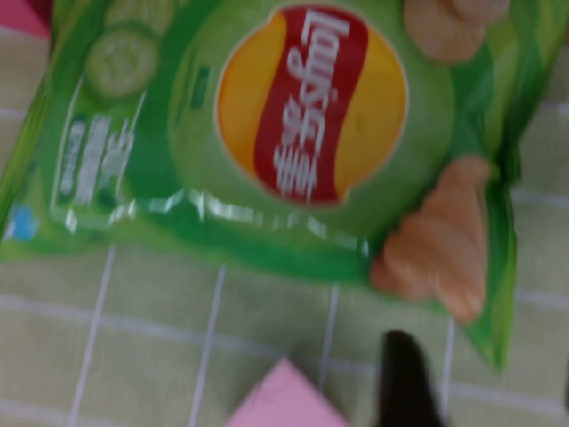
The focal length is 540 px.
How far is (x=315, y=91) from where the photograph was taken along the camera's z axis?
0.641 ft

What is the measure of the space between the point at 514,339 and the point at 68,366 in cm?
19.2

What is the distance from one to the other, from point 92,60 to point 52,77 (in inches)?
0.74

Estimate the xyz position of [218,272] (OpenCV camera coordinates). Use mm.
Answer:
(-29, 21, 242)

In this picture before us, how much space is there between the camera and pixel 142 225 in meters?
0.20

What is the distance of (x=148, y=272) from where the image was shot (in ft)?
0.80

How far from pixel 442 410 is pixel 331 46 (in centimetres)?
15.4

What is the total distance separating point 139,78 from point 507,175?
0.484ft

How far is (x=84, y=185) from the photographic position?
0.20m

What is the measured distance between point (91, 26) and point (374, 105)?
121mm

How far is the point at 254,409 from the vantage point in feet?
0.64

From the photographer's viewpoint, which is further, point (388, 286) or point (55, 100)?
point (55, 100)

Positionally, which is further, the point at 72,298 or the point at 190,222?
the point at 72,298

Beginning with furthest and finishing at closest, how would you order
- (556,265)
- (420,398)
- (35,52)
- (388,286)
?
(35,52), (556,265), (388,286), (420,398)

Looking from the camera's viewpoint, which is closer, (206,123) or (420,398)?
(420,398)

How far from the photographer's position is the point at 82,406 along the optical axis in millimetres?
231

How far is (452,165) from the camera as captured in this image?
189mm

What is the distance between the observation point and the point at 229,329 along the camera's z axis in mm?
236

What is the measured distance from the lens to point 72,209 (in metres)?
0.21

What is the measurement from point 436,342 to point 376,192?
3.31 inches

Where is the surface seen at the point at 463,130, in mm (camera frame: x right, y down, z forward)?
(64, -34, 192)

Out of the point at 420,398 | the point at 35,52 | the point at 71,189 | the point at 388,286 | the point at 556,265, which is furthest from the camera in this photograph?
the point at 35,52

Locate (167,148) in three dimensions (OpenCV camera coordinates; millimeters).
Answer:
(-43, -29, 200)
